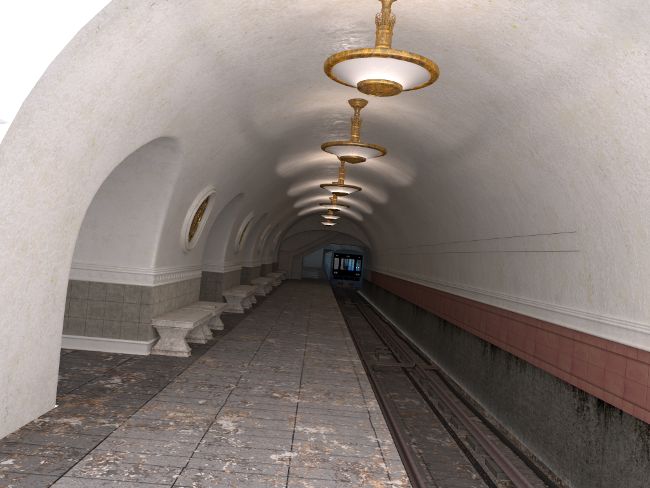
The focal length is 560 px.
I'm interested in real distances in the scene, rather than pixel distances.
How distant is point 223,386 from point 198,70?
3.52 metres

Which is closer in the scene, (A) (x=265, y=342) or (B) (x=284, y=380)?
(B) (x=284, y=380)

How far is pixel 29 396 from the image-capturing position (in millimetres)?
4742

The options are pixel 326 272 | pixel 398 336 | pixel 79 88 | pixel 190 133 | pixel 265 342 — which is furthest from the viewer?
pixel 326 272

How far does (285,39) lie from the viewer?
583 cm

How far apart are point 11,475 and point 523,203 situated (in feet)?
22.8

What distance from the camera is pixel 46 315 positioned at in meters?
4.92

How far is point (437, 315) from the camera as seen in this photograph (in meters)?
14.9

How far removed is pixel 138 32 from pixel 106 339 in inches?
198

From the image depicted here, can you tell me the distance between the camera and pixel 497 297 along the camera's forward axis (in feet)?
32.8

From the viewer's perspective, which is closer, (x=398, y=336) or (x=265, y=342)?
(x=265, y=342)

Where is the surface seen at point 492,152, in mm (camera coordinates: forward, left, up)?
(8005, -2387, 1295)

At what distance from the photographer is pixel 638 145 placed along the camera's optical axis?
500 centimetres

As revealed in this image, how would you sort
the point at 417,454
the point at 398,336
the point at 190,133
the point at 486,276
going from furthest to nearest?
1. the point at 398,336
2. the point at 486,276
3. the point at 417,454
4. the point at 190,133

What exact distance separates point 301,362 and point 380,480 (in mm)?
4312

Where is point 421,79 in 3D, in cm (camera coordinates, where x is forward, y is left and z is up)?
(483, -83, 141)

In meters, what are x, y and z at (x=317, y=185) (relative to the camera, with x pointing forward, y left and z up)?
(18.90, 0.27, 1.95)

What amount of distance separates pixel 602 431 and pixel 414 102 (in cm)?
485

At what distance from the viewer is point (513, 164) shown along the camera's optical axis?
7680 mm

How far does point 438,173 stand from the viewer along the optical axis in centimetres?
1096

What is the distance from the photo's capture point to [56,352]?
5180mm

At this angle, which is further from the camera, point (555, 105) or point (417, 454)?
point (417, 454)

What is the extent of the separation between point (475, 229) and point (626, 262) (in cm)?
510
